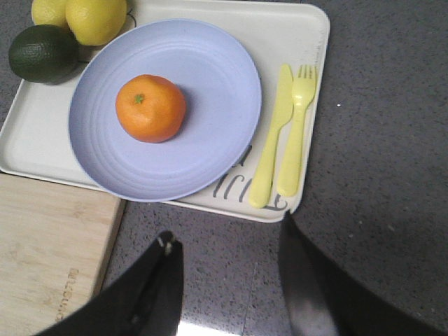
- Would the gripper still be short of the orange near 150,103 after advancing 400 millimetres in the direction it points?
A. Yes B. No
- B
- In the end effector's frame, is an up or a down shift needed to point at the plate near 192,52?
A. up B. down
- A
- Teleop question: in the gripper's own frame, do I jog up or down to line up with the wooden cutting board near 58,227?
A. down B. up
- A
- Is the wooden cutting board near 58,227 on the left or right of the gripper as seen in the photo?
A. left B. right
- A
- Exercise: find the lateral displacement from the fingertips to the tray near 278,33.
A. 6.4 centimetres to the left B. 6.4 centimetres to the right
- B
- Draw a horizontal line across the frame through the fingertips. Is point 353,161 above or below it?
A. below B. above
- B
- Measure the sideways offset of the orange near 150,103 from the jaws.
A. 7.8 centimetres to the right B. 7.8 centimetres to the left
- B
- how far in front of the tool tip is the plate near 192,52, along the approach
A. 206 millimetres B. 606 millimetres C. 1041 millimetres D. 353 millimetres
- D
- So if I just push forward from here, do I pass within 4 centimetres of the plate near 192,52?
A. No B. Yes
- A
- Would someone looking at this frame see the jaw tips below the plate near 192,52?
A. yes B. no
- A
